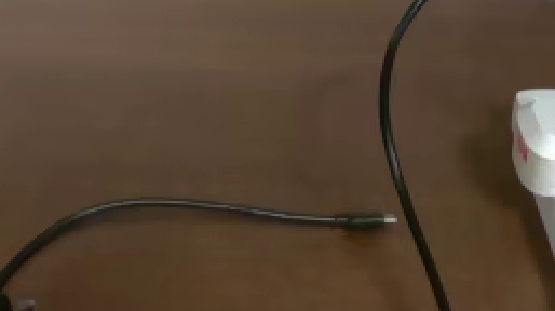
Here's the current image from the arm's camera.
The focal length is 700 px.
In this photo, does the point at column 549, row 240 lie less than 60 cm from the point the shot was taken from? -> yes
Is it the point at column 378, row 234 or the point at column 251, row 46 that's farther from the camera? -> the point at column 251, row 46
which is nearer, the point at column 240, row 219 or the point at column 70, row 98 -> the point at column 240, row 219
